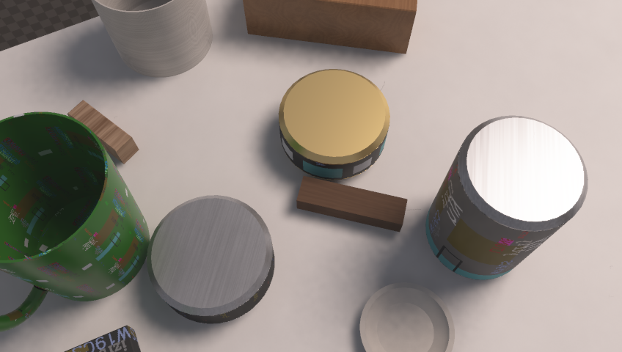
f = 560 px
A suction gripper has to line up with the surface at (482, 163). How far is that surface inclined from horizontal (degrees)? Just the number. 0
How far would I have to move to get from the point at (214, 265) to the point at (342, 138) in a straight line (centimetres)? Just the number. 13.0
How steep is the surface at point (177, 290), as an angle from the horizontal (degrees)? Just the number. 0
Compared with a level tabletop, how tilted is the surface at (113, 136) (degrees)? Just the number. 0
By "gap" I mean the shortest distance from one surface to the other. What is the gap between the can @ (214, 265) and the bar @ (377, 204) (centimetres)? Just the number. 3.1
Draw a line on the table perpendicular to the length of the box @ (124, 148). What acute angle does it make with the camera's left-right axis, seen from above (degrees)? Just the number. 52
